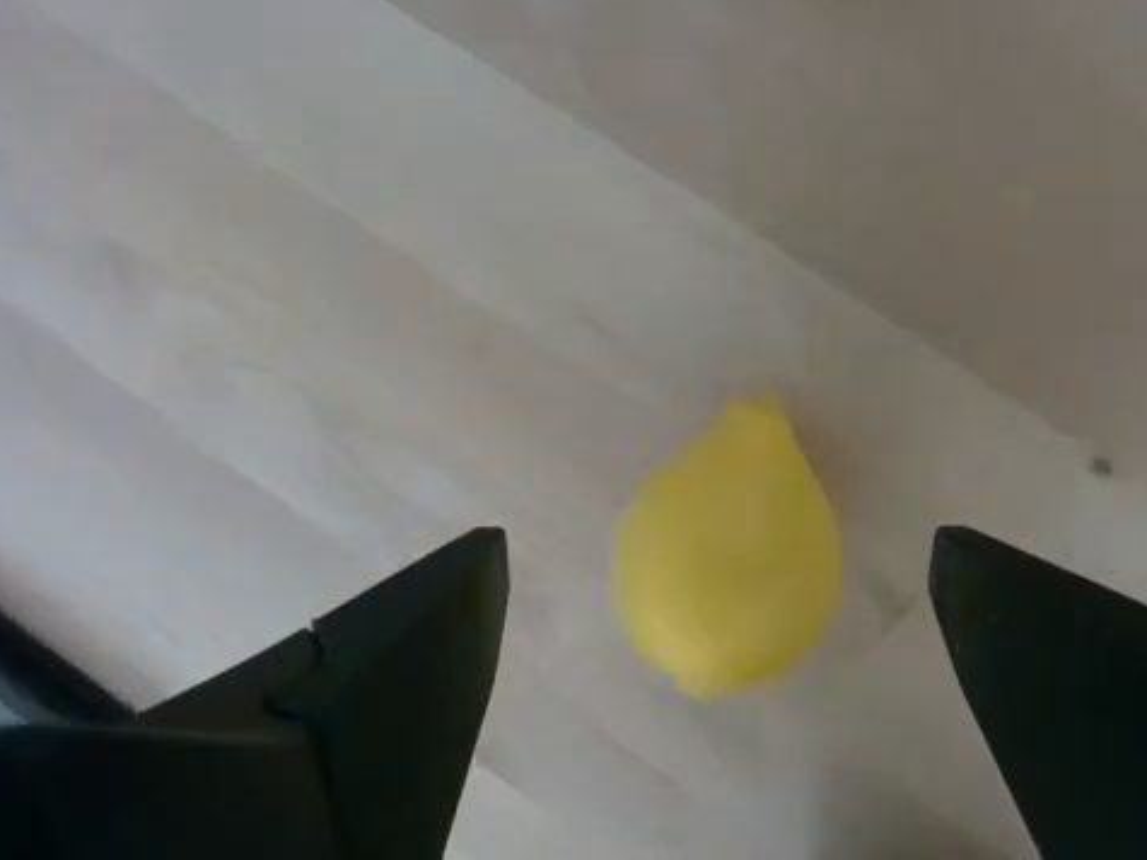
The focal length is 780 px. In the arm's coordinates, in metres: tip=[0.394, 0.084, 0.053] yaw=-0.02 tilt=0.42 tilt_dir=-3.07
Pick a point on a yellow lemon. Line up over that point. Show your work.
Yellow lemon: pixel (728, 551)
Where the gripper would land: (792, 471)
Error right in the image ≈ -0.007 m
Error up in the image ≈ -0.011 m
Image right, in the arm's axes = (cos(yaw), sin(yaw)) = (cos(-0.02), sin(-0.02)) = (1.000, -0.020)
Image up, in the arm's axes = (-sin(yaw), cos(yaw)) = (0.020, 1.000)
Move = error right · image right + error up · image up = -0.007 · (1.000, -0.020) + (-0.011) · (0.020, 1.000) = (-0.007, -0.011) m
Target = tip + move = (0.394, 0.084) + (-0.007, -0.011) = (0.387, 0.073) m
Length of the move = √((-0.007)² + (-0.011)²) = 0.013 m
Lined up before the move (within 0.02 m)? 0.013 < 0.02, so yes
